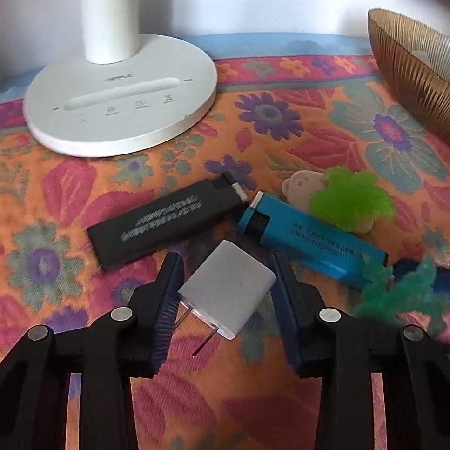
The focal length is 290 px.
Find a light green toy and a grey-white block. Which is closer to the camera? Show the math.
Light green toy: pixel (352, 200), depth ~ 13.4 cm
Grey-white block: pixel (231, 282), depth ~ 9.9 cm
Comparison: 9.9 < 13.4
Answer: grey-white block
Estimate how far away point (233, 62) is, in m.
0.25
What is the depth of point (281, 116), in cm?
21.1
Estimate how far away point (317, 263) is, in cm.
13.0
